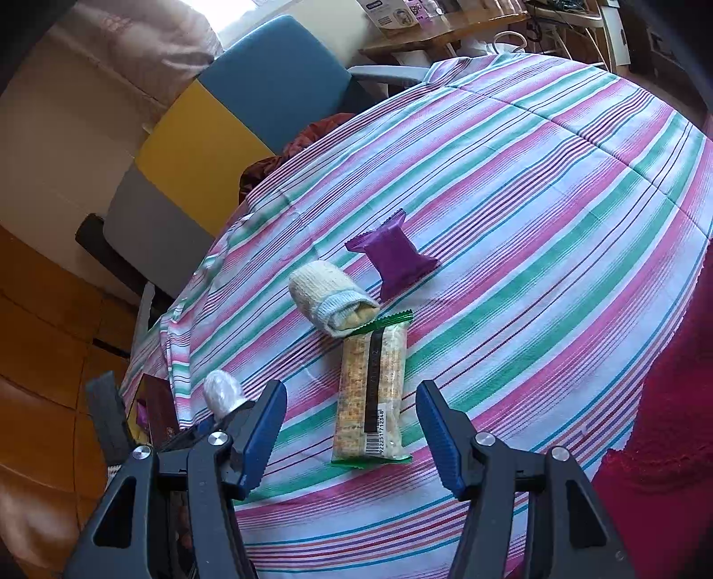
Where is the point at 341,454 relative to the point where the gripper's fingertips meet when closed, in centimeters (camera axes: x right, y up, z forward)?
(-0.7, -6.0, 3.7)

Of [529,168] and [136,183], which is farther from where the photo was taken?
[136,183]

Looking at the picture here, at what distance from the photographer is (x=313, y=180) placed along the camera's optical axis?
0.384 m

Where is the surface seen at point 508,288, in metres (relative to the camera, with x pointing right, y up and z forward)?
(0.113, 0.016, 0.173)

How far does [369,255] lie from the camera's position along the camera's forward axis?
211mm

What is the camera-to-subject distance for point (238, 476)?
6.5 centimetres

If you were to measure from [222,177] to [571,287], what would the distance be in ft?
3.186

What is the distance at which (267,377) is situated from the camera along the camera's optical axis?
0.881 feet

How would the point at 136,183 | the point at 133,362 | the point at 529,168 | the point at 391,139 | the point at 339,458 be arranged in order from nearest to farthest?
the point at 339,458 < the point at 529,168 < the point at 391,139 < the point at 133,362 < the point at 136,183

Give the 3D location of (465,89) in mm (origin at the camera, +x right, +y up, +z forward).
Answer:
(179, 347, 295)

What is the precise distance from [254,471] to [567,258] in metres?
0.224

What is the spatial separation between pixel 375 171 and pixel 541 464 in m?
0.341

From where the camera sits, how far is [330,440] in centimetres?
20.0

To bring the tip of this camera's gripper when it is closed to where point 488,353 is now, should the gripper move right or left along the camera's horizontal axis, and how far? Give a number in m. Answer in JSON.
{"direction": "right", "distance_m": 0.090}

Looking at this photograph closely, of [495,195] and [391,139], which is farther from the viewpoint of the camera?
[391,139]

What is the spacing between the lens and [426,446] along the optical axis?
0.522 feet

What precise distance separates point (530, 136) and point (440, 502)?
1.147ft

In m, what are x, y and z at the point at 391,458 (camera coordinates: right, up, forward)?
(0.025, -0.088, 0.147)

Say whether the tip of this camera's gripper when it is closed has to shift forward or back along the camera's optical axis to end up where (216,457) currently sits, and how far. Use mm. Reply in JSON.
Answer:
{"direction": "back", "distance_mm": 63}

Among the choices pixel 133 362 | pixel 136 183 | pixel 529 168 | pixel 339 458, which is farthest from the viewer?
pixel 136 183

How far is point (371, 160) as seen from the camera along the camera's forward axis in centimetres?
32.9

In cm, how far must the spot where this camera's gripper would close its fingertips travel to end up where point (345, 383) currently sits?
6.4

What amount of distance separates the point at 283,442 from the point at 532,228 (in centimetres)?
27.9

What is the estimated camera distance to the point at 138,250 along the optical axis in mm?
863

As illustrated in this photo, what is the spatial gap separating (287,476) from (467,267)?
0.230 metres

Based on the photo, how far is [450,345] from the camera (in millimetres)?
181

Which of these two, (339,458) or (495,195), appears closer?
(339,458)
